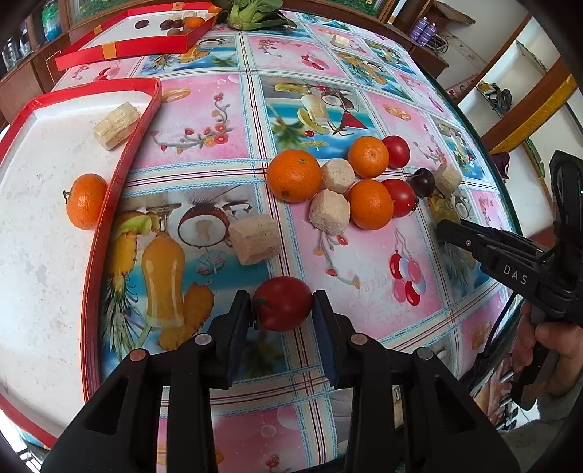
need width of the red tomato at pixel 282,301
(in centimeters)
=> about 2.9 centimeters
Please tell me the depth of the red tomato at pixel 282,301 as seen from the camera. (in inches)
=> about 4.2 inches
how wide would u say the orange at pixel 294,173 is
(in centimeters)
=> about 3.5 centimeters
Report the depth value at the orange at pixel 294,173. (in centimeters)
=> about 13.3 centimeters
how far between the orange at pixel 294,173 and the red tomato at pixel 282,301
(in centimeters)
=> about 7.5 centimeters
